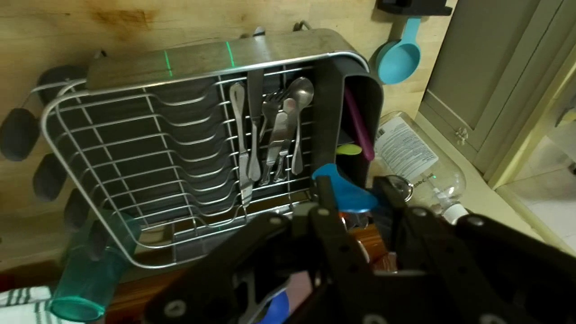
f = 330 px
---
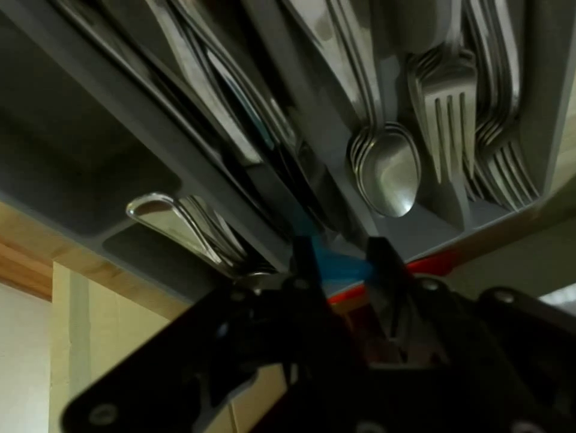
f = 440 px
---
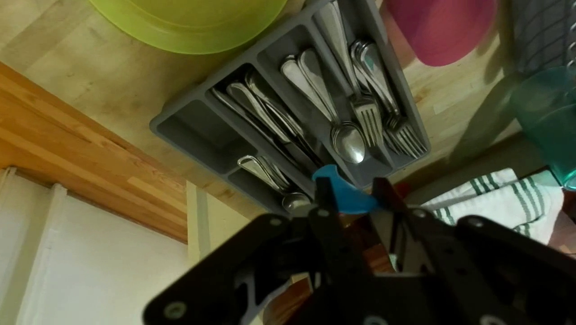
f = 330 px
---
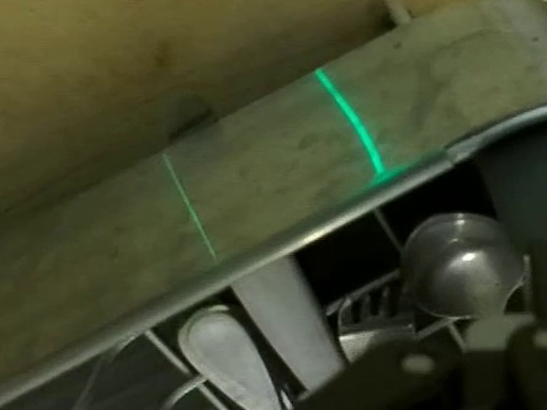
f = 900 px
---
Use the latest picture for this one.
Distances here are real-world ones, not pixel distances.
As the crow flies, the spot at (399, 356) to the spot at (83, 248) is 14.3 cm.
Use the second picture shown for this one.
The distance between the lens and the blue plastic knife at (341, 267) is 16.6 cm.
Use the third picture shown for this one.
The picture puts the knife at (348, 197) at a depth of 16.2 cm.
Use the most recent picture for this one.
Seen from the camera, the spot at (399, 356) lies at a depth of 11.9 cm.
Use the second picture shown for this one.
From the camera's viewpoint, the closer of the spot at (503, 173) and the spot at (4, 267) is the spot at (503, 173).
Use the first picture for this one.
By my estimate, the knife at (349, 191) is 16.5 cm from the camera.
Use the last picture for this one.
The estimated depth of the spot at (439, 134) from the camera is 20.6 cm.
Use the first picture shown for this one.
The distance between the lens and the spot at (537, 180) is 95.8 cm.
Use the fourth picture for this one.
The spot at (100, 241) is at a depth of 24.5 cm.
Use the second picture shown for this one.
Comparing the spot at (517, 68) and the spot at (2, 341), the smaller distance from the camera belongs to the spot at (517, 68).
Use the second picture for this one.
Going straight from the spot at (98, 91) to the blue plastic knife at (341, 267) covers 11.0 cm.
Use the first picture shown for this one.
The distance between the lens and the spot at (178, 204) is 54.3 cm.
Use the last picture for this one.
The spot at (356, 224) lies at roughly 30.2 cm from the camera.
